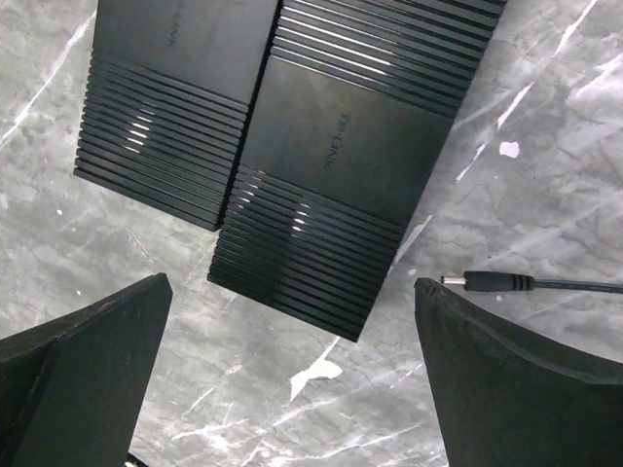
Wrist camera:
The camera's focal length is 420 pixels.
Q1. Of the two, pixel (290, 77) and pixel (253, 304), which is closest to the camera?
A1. Pixel (290, 77) and pixel (253, 304) differ in depth, and the closer of them is pixel (290, 77).

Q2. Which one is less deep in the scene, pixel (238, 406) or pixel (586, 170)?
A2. The nearer to the camera, of pixel (238, 406) and pixel (586, 170), is pixel (586, 170).

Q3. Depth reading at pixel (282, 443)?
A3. Measured from the camera, pixel (282, 443) is 8.8 inches away.

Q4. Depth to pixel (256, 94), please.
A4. The depth of pixel (256, 94) is 5.9 inches.

